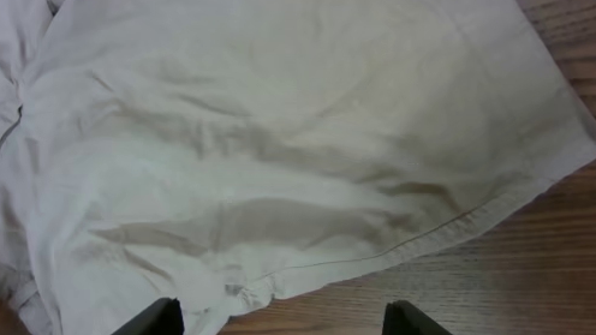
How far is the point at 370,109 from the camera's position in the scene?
0.757ft

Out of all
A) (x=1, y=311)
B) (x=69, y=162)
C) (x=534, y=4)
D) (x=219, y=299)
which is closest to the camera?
(x=534, y=4)

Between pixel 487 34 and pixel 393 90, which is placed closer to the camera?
pixel 487 34

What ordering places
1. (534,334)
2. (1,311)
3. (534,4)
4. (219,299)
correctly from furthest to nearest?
(1,311)
(219,299)
(534,334)
(534,4)

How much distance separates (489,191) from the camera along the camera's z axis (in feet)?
0.712

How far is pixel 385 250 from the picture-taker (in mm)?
247

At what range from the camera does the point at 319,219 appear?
259 millimetres

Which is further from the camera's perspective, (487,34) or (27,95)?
(27,95)

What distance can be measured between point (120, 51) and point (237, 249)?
0.173 m

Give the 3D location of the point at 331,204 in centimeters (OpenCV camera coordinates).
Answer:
(2.1, 2.4, 25.3)

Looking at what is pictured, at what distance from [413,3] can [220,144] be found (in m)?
0.150

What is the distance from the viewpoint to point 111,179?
0.320m

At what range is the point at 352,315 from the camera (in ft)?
0.871

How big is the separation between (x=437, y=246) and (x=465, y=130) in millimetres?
70

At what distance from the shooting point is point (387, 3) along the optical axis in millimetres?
215

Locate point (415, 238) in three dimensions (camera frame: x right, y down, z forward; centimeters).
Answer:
(7.1, 4.3, 23.8)

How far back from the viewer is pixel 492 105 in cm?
20.7

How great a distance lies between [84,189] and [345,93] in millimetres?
244

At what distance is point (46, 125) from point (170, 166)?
0.138m

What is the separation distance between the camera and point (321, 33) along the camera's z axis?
0.232 metres

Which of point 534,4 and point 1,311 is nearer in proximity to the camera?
point 534,4

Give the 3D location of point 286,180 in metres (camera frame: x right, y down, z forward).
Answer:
(-0.008, 0.009, 0.262)

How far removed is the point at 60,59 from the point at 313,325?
0.960 feet
